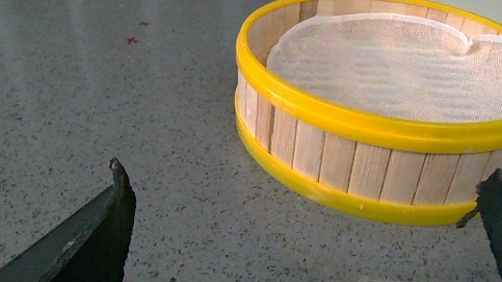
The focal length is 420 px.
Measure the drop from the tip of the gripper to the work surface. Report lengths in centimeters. 10.5
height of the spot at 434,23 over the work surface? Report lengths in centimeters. 5.2
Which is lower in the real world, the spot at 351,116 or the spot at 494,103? spot at 494,103
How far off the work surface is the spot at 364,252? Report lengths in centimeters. 0.0
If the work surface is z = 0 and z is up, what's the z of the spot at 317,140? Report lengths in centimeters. 4.4
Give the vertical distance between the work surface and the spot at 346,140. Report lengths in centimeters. 5.0
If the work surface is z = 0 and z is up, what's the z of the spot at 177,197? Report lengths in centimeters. 0.0
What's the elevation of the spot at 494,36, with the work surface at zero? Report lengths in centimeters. 5.9
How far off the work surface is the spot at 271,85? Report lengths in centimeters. 6.3
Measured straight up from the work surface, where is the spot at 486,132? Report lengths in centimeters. 6.2
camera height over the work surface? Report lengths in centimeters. 17.6
